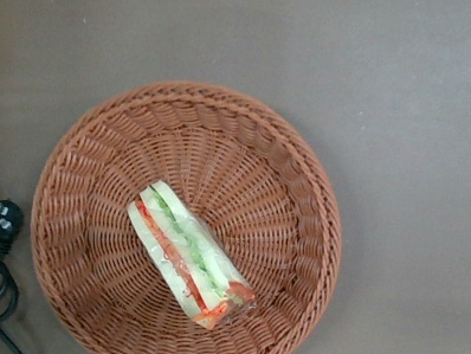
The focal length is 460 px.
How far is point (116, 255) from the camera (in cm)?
47.8
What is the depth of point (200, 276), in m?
0.377
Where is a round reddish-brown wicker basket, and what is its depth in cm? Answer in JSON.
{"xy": [94, 166], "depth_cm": 45.2}
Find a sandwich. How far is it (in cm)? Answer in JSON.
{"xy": [189, 253], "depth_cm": 39.0}
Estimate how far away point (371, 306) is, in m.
0.488
